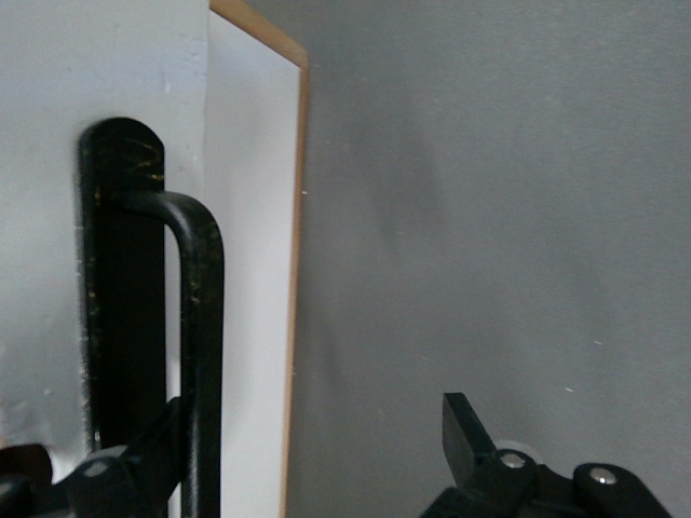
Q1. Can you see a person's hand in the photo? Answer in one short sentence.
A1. No, there is no person's hand in view.

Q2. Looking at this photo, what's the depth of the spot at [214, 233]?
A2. 4.6 in.

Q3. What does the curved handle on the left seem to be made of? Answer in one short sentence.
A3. It seems to be made of metal with a worn black finish.

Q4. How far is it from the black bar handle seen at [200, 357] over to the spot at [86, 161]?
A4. 2.7 in.

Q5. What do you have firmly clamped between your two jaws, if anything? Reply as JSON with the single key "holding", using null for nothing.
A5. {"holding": null}

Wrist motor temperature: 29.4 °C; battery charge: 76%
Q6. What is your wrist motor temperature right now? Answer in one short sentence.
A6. My wrist motor temperature is 29.4 °C.

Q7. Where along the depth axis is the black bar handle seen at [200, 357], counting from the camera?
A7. 4.5 in.

